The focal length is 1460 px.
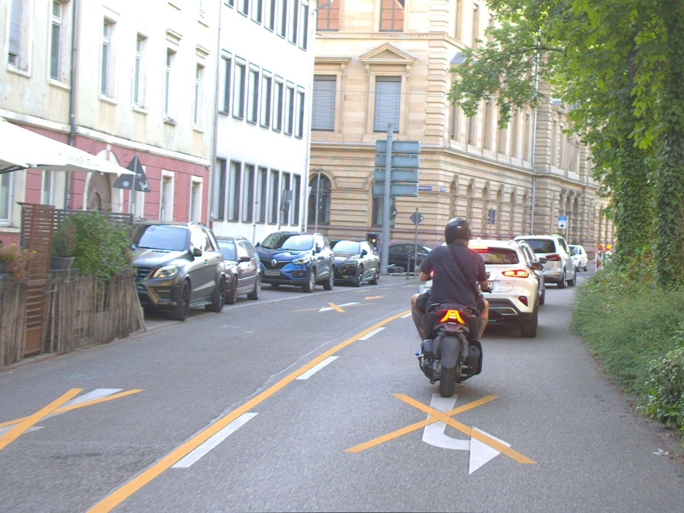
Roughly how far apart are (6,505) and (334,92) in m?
64.9

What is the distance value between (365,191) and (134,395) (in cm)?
5789

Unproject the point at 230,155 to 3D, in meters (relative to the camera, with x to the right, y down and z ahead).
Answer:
(-3.57, -3.21, 46.98)

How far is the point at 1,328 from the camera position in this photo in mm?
15669

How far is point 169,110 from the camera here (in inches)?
1574

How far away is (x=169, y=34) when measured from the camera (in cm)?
3963

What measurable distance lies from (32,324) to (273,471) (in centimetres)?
804

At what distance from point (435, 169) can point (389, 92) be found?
4.51 meters

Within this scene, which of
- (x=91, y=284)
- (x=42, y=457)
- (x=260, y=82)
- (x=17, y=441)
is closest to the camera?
(x=42, y=457)

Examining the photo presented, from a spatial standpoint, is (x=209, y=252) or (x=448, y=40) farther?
(x=448, y=40)

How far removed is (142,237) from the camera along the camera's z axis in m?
22.4

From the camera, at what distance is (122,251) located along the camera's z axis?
20.7 metres

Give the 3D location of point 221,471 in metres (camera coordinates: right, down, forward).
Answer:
(-0.78, 1.37, 9.41)

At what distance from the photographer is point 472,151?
7285 centimetres

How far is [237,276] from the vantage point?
93.5 feet

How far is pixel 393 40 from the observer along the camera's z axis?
234ft

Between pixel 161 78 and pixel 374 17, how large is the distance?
33.9 metres

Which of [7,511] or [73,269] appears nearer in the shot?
[7,511]

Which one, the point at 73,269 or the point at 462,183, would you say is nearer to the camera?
the point at 73,269

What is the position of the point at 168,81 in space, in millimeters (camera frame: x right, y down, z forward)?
(-4716, -4720, 39830)

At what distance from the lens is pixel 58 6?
31789mm

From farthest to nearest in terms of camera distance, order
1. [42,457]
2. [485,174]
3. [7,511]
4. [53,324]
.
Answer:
[485,174] > [53,324] > [42,457] > [7,511]

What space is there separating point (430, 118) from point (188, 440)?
199 feet
